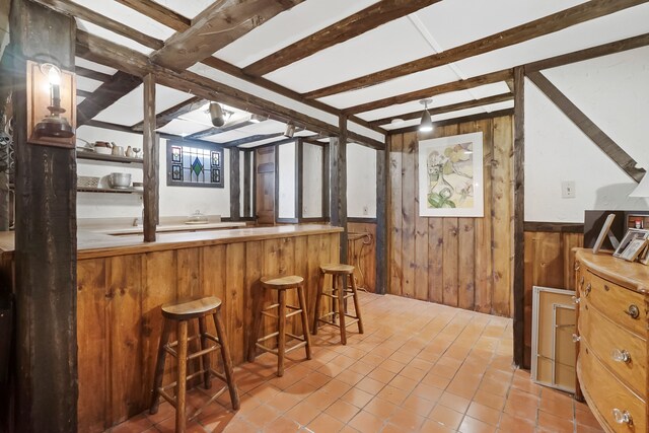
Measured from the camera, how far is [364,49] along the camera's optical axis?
2.36 m

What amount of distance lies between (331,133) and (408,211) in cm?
160

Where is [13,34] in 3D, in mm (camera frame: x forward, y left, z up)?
(1492, 1463, 854)

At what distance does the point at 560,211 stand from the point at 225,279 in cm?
258

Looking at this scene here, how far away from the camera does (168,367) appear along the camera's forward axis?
6.83 feet

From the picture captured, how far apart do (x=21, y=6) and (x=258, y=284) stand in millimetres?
2128

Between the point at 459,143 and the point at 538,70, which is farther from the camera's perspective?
the point at 459,143

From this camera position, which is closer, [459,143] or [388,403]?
[388,403]

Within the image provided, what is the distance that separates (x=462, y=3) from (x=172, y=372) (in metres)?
2.90

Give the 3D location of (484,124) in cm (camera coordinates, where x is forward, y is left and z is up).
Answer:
(384, -193, 112)

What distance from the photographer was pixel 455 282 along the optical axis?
408 cm

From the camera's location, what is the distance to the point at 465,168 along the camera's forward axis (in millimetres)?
3947

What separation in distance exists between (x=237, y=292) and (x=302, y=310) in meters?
0.54

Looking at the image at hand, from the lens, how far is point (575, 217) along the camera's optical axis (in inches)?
91.4

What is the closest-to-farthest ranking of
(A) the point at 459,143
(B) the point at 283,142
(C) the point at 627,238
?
(C) the point at 627,238 < (A) the point at 459,143 < (B) the point at 283,142

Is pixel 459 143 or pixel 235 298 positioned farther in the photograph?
pixel 459 143

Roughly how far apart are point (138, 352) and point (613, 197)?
3.26 metres

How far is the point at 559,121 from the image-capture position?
2357 millimetres

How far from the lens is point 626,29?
2.06 m

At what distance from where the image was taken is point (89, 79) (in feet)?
9.22

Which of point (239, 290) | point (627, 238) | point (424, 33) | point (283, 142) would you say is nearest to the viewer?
point (627, 238)

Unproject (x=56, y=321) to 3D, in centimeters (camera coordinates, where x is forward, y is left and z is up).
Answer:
(156, 132, -52)

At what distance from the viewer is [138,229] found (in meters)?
4.22
